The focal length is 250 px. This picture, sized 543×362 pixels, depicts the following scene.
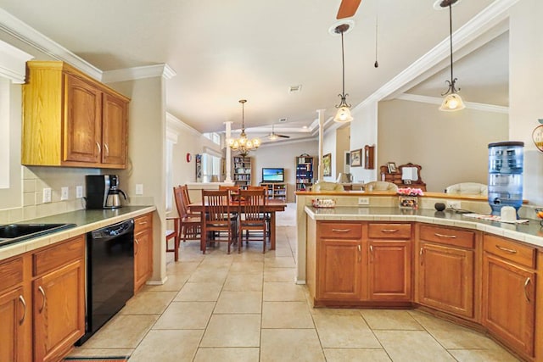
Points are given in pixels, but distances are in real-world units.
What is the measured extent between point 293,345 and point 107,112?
274cm

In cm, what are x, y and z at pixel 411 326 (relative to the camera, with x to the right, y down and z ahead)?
(116, 122, 212)

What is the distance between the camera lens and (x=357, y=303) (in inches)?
94.9

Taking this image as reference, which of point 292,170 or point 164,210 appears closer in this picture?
point 164,210

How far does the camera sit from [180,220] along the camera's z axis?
4.27 m

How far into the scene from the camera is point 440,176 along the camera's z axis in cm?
538

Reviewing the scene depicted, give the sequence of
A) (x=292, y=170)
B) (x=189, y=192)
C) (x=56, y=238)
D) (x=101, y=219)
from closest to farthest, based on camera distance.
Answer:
(x=56, y=238) < (x=101, y=219) < (x=189, y=192) < (x=292, y=170)

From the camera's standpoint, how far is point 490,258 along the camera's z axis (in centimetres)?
190

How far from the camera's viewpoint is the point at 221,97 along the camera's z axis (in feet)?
13.9

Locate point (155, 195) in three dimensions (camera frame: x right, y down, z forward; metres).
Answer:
(-1.35, 0.17, 2.97)

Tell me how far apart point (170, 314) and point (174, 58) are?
2.60 meters

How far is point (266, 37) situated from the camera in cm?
255

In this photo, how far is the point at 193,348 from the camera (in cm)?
186

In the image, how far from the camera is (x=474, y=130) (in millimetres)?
5359

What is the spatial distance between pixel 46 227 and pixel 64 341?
0.80 m

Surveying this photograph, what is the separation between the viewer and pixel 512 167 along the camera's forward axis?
213 cm

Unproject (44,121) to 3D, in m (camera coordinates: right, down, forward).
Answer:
(-1.82, -0.48, 2.04)

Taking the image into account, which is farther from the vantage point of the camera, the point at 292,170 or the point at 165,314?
the point at 292,170

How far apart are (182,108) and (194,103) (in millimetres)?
397

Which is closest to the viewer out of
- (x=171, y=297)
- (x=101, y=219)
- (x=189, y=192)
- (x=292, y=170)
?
(x=101, y=219)

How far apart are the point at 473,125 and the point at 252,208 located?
499 cm

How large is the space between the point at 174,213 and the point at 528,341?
18.4 feet

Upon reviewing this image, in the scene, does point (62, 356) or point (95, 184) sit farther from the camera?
point (95, 184)
